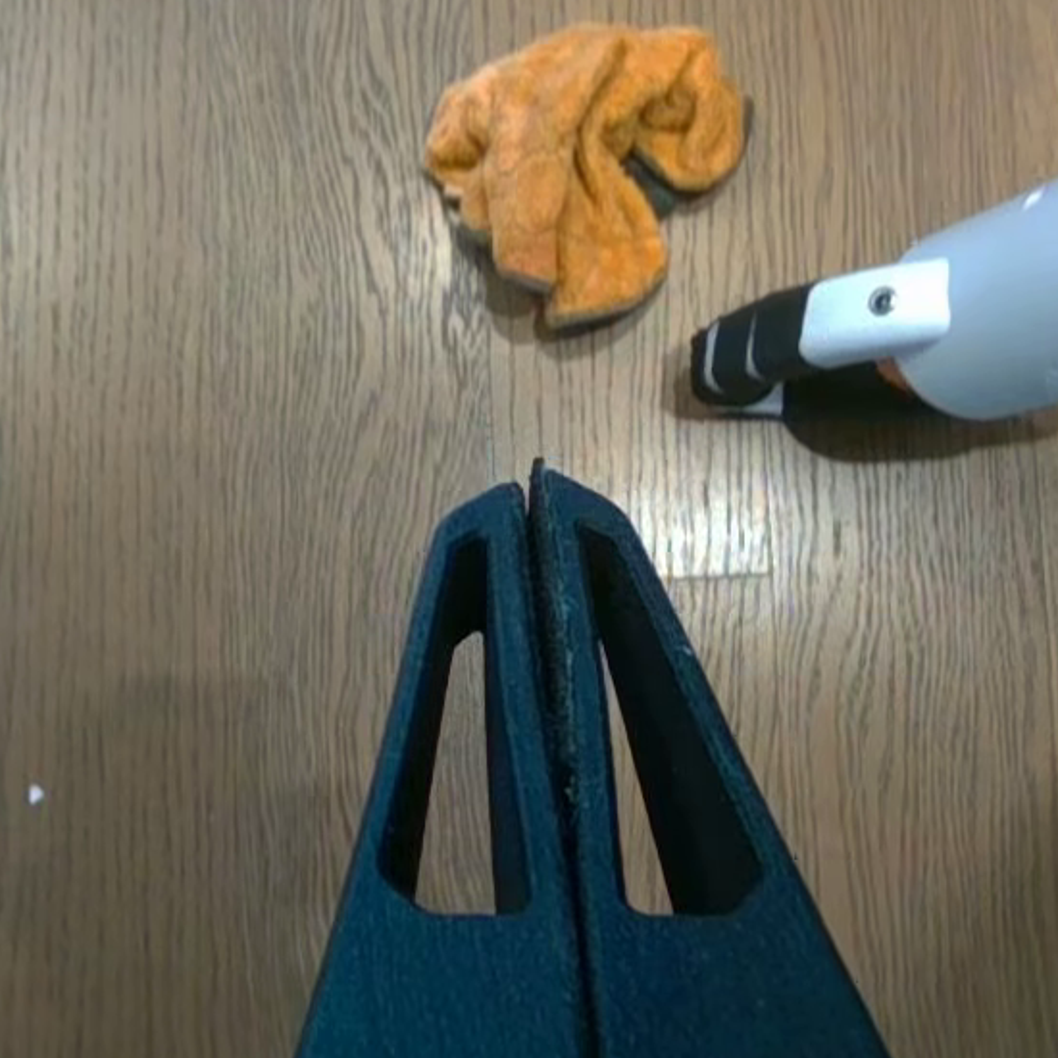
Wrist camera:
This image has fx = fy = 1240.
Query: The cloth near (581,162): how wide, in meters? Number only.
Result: 0.131
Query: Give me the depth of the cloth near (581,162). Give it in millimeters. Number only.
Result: 534
